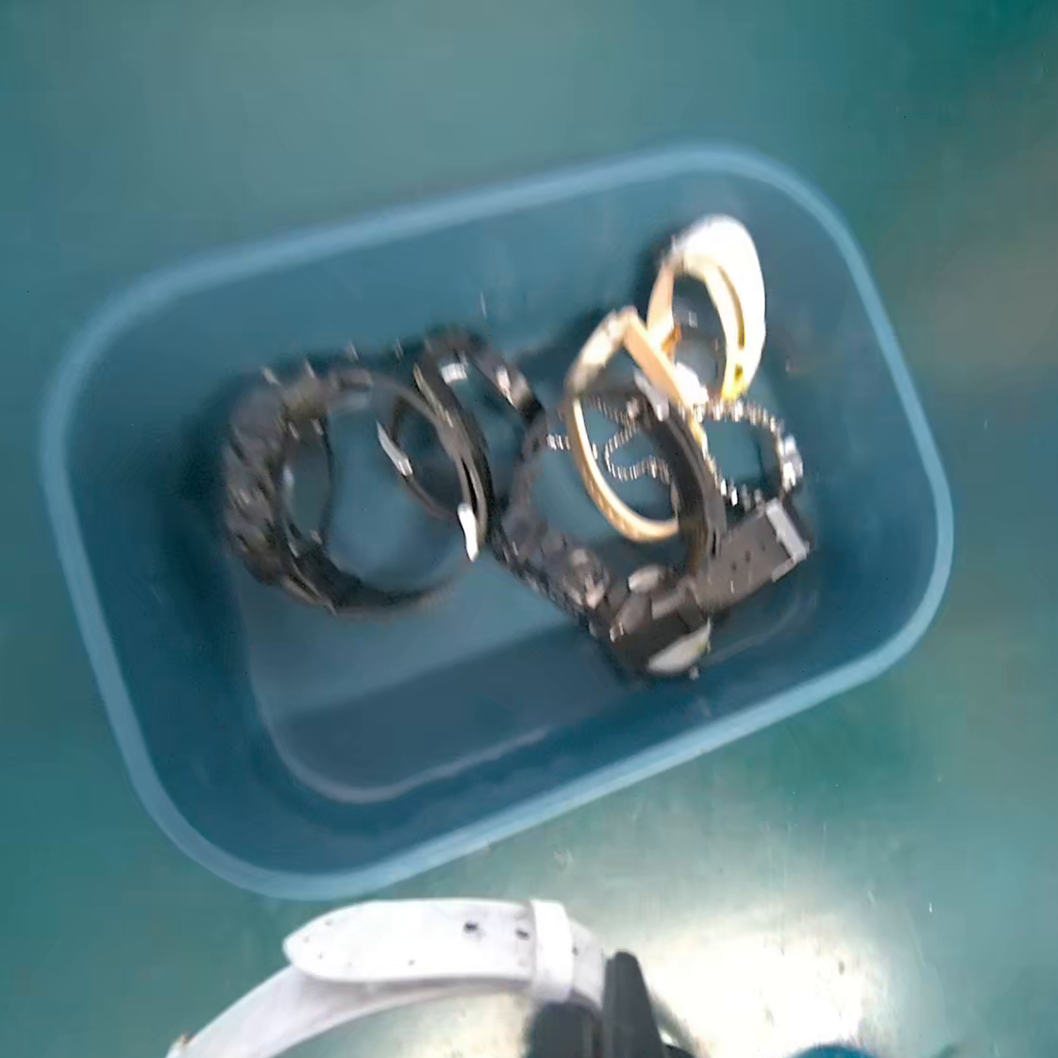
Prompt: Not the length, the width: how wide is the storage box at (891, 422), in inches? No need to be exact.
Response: 6

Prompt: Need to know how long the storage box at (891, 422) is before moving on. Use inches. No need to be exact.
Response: 9

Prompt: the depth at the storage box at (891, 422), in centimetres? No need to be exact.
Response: 20

